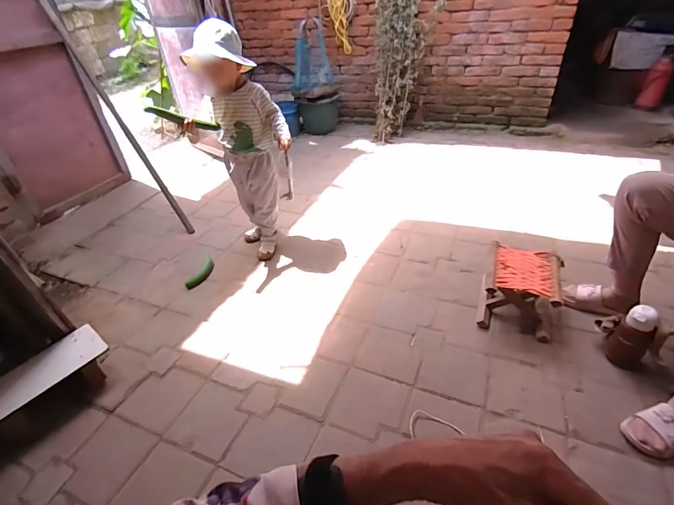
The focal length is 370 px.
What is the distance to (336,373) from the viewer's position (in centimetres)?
119.2

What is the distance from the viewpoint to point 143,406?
114.9cm

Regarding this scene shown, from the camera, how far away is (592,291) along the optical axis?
136.8 centimetres

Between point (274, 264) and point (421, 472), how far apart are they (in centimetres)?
149.9

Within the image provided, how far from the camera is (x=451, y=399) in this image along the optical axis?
1105mm

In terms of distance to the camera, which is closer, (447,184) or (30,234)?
(30,234)

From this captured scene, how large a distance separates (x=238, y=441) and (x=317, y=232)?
1.127 m

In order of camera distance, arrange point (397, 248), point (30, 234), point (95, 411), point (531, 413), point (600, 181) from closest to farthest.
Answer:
point (531, 413), point (95, 411), point (397, 248), point (30, 234), point (600, 181)

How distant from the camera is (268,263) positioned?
1.716 meters

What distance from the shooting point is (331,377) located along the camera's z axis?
1181 millimetres

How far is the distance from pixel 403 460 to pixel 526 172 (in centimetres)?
261.6

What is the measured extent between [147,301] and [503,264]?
1440mm

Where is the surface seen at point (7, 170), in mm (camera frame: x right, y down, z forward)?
(-1678, -419, 1874)

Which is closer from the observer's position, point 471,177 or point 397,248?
point 397,248

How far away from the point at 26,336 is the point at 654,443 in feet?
6.270

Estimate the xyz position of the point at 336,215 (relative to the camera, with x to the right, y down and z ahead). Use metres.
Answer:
(-0.002, -0.215, 2.111)

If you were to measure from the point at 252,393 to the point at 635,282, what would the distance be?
4.286 ft

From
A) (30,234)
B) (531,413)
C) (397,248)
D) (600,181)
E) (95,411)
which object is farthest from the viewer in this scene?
(600,181)

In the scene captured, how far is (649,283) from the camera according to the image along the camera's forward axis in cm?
147.2

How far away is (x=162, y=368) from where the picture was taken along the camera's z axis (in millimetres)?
1260

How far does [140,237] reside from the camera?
2053mm

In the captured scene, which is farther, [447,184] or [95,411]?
[447,184]

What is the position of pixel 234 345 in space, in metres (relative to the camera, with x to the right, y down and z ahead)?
(-0.365, 0.333, 1.312)
